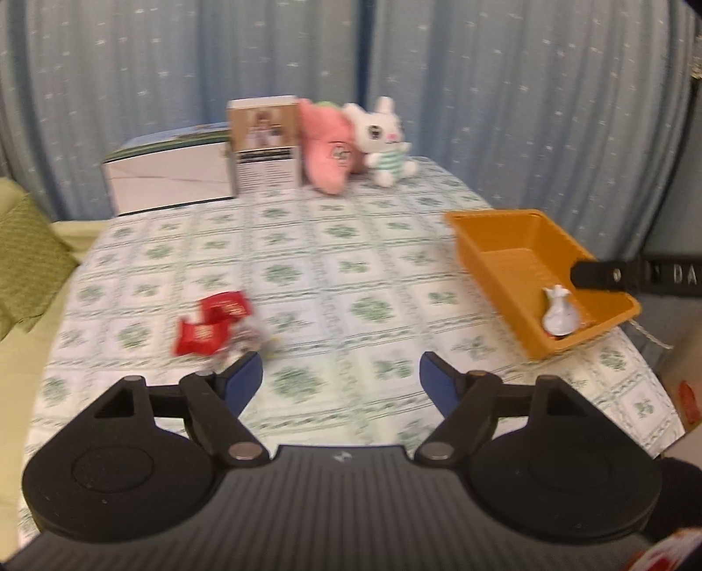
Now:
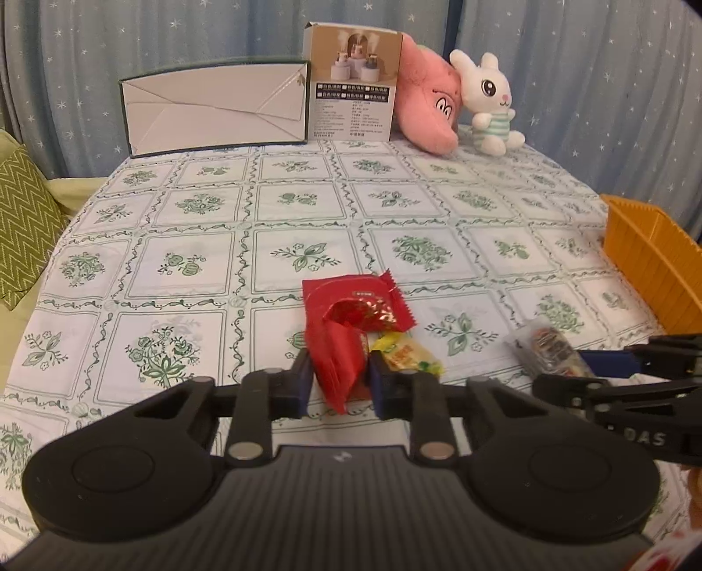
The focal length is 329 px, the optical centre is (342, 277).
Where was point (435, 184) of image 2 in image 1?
[315, 222]
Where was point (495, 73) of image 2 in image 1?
[384, 116]
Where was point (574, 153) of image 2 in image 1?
[499, 164]
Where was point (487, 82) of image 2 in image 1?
[373, 127]
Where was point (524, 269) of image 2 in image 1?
[357, 280]
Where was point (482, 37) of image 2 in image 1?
[391, 76]
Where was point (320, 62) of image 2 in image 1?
[238, 136]
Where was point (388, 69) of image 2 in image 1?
[290, 133]
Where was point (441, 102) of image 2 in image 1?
[338, 150]
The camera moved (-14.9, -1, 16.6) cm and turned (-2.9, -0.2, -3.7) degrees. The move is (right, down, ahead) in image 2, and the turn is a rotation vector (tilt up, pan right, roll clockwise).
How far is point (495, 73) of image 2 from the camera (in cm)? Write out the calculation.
Match in image 1: (384, 116)
Lens distortion: too large to triangulate
Estimated depth: about 43.5 cm
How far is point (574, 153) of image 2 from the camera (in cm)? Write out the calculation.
Match in image 1: (499, 164)
Lens distortion: too large to triangulate
Estimated depth: about 72.1 cm
